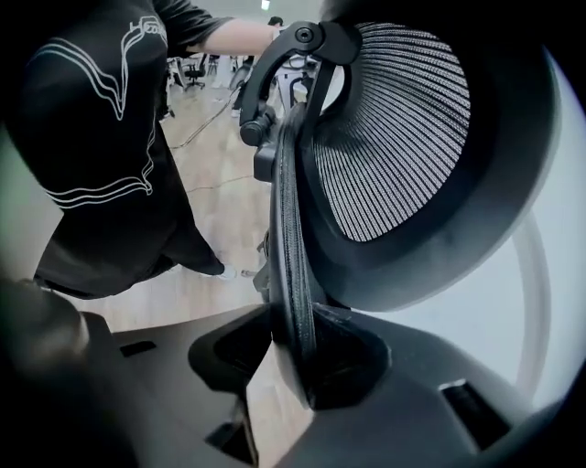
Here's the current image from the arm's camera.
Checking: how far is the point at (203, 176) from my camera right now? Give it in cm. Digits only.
115.1
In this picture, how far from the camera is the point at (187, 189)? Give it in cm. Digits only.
104.1
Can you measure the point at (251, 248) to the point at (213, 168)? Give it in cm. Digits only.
93.1
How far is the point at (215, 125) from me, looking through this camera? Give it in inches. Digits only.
60.1
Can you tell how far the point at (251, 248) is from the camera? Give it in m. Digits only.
1.065
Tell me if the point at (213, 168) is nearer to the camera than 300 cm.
Yep
